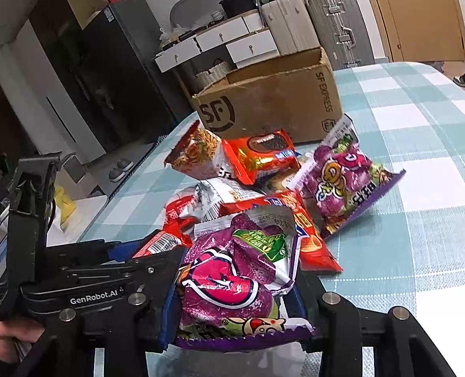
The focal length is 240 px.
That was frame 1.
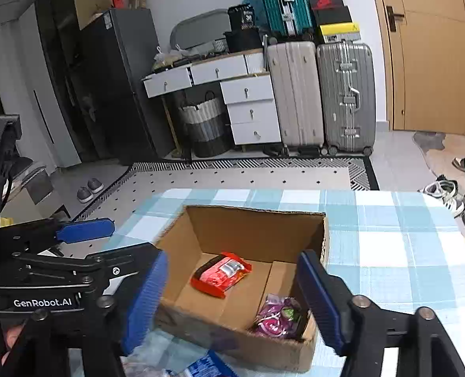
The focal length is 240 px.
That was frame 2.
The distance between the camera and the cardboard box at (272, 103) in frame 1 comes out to 0.3 meters.
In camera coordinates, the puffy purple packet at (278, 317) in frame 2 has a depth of 0.2 meters.
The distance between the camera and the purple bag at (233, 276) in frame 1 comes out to 0.1 meters.
